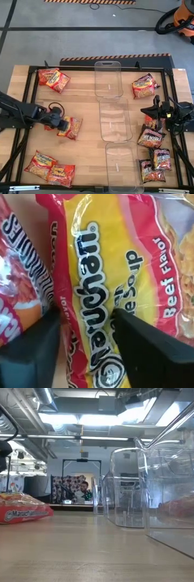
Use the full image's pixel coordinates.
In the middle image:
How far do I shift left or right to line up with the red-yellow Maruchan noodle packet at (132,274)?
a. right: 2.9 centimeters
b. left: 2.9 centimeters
a.
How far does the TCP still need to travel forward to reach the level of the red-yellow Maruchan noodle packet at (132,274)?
1.5 centimeters.
